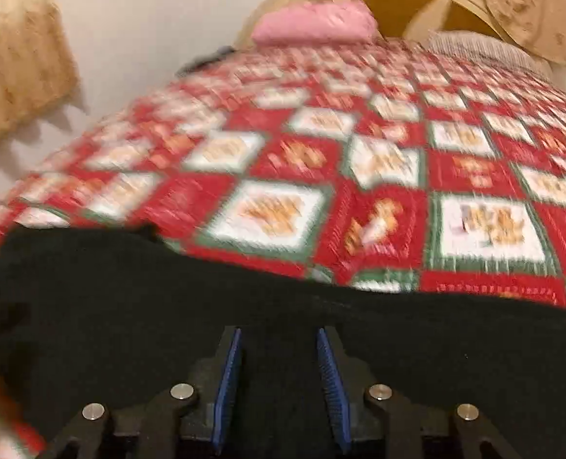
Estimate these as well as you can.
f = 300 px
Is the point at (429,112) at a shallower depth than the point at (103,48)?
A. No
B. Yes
B
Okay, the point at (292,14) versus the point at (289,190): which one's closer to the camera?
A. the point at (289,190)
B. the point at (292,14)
A
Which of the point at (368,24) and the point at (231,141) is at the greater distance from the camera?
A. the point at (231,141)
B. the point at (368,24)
B
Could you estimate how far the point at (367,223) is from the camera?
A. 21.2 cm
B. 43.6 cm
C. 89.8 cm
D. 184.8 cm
A
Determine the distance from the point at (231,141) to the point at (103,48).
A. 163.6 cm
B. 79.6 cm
A
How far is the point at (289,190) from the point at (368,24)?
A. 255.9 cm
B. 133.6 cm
B
